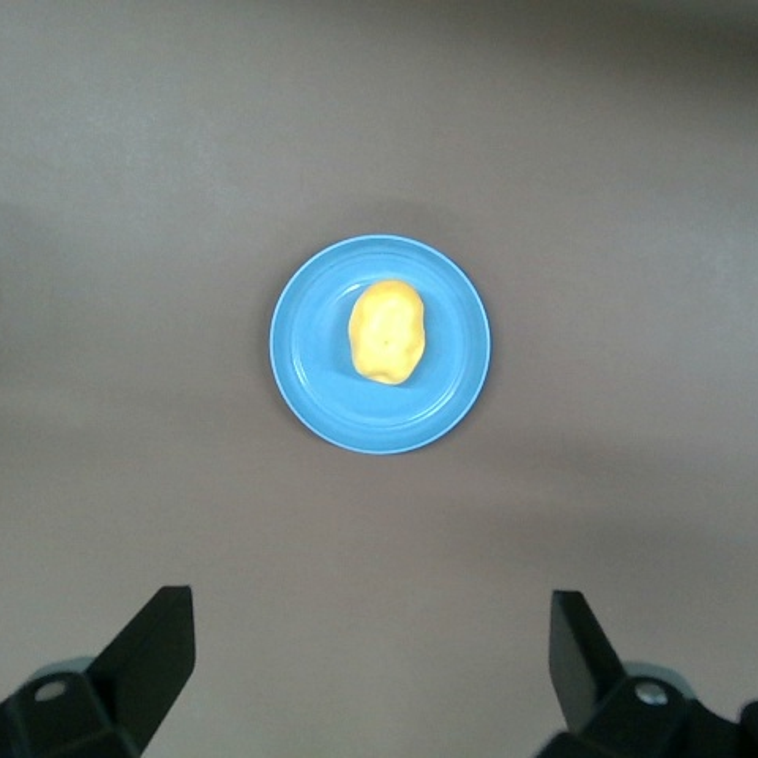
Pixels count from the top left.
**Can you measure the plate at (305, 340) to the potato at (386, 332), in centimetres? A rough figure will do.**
My estimate is 9 centimetres.

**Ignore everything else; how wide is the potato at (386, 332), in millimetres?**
It's about 67 millimetres across.

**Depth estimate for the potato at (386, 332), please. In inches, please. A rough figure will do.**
The depth is 20 inches.

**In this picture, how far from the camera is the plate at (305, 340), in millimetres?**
It's about 563 millimetres away.

